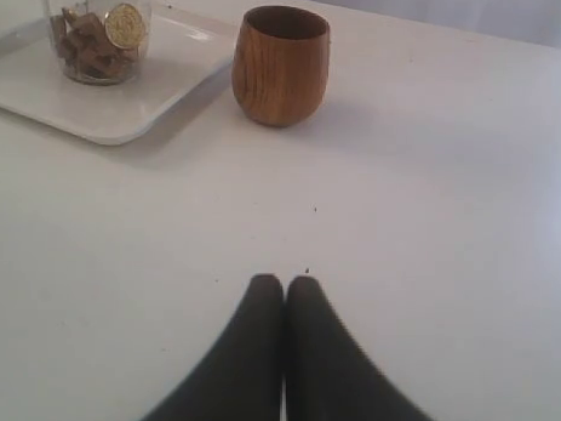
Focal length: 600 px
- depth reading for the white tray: 49.4 centimeters
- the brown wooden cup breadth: 7.1 centimeters
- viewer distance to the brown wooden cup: 42.3 centimeters
